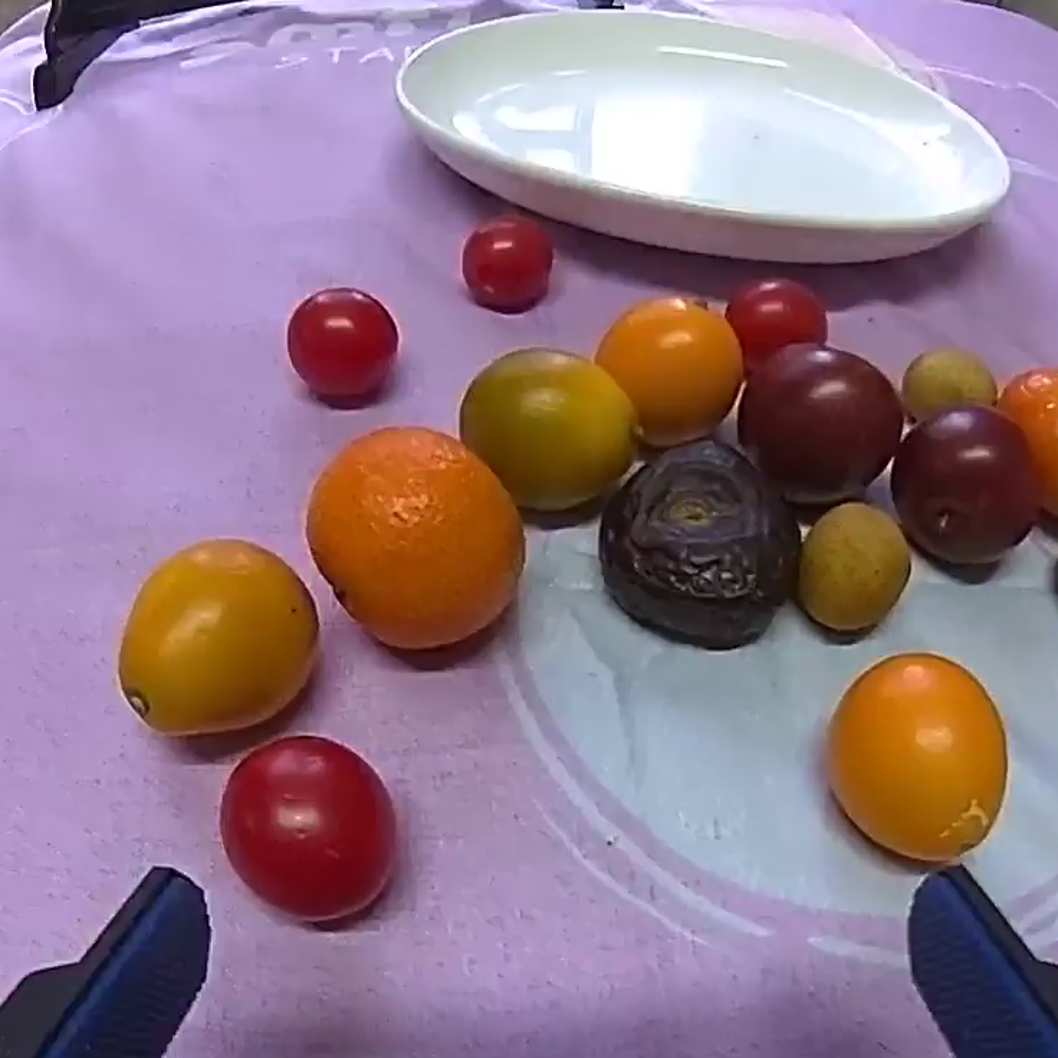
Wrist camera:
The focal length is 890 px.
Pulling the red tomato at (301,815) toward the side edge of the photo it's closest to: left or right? left
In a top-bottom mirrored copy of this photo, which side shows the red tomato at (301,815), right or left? left
